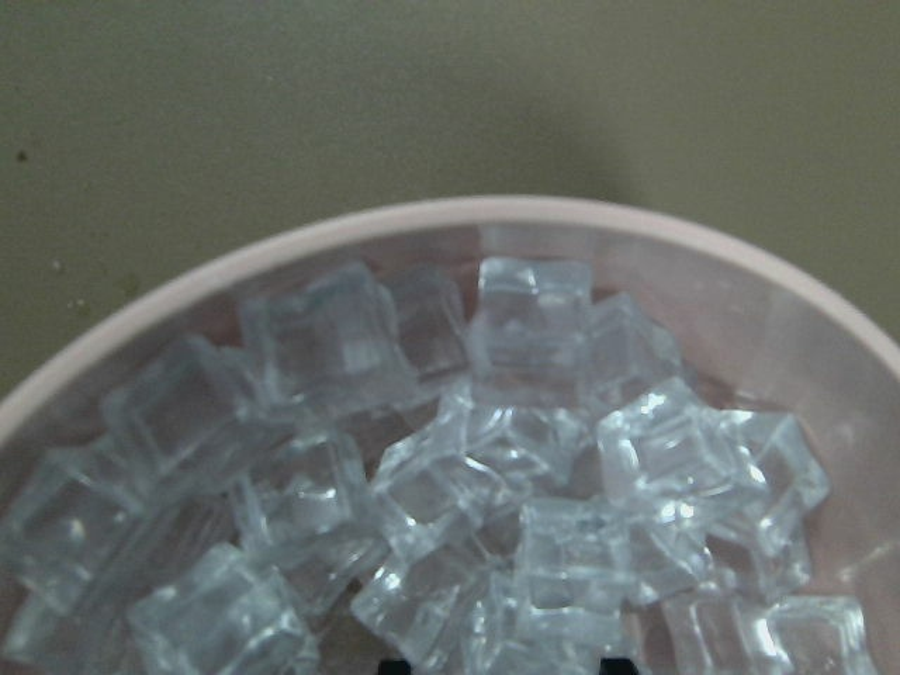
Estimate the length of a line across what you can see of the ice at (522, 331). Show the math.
Actual size ≈ 2.2 cm
Opposite edges: (470, 329), (584, 335)
Apparent size = √((584 - 470)² + (335 - 329)²) = 114 px
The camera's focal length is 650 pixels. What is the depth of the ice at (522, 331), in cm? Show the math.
Depth = focal length × actual size / apparent size = 650 × 2.2 / 114 = 12.5 cm
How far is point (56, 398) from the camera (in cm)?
9.0
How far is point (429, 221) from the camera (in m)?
0.091
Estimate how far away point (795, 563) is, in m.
0.152
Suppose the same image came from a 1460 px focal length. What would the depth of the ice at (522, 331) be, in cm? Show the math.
Depth = focal length × actual size / apparent size = 1460 × 2.2 / 114 = 28.2 cm
